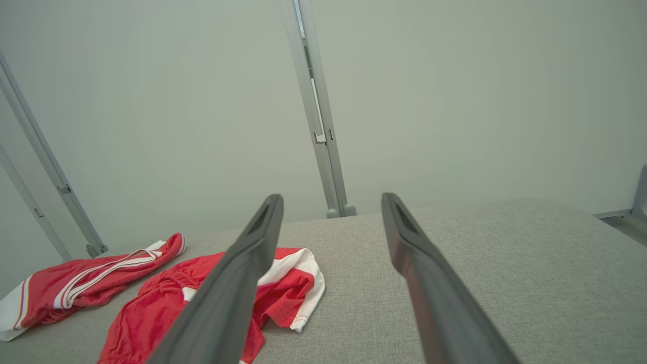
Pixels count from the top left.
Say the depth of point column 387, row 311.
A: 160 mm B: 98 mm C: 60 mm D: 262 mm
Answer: D
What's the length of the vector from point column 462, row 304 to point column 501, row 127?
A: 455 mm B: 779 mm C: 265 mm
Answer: B
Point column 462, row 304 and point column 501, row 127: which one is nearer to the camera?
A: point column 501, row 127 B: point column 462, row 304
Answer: B
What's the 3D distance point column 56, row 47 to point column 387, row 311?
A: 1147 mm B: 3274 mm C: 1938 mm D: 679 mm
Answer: A
